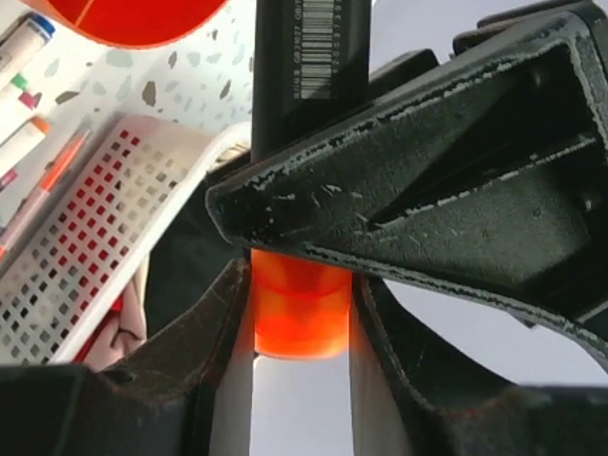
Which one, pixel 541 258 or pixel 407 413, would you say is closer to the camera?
pixel 407 413

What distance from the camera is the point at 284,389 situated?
2.138 ft

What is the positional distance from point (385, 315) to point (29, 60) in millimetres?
289

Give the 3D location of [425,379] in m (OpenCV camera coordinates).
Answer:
(0.016, 0.019, 0.073)

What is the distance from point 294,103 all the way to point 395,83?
49 mm

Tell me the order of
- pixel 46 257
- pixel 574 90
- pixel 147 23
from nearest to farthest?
pixel 574 90 → pixel 147 23 → pixel 46 257

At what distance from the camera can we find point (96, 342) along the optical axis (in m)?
0.34

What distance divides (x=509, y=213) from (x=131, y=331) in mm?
283

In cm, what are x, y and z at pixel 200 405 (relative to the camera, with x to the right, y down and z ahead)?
(-1.2, 2.0, 6.6)

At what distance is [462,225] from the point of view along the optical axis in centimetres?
12.4

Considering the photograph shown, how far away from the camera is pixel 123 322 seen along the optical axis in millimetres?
354

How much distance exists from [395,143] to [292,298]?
0.147 feet

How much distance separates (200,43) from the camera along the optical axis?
17.64 inches

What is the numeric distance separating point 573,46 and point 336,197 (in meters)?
0.06

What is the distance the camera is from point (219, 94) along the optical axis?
0.52m

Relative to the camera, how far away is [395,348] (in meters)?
0.09

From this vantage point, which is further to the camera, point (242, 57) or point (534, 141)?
point (242, 57)

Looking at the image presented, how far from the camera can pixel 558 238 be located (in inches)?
5.02

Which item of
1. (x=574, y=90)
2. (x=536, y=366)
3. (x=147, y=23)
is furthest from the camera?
(x=536, y=366)

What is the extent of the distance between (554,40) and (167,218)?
0.896 feet

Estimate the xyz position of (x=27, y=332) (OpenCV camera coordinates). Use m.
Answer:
(-0.178, 0.067, 0.363)

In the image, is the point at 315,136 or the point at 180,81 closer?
the point at 315,136

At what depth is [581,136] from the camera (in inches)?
4.45
